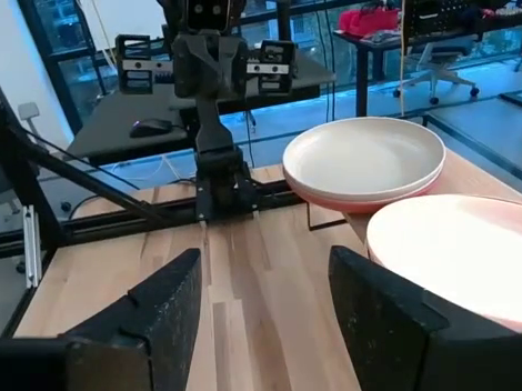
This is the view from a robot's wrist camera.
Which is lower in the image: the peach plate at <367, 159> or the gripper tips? the gripper tips
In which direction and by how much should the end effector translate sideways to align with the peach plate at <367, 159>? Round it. right by 17 centimeters
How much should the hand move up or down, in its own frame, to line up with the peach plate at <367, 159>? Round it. down by 6 centimeters
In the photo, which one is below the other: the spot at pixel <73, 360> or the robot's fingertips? the spot at pixel <73, 360>
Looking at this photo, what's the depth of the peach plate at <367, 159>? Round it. 49 centimeters
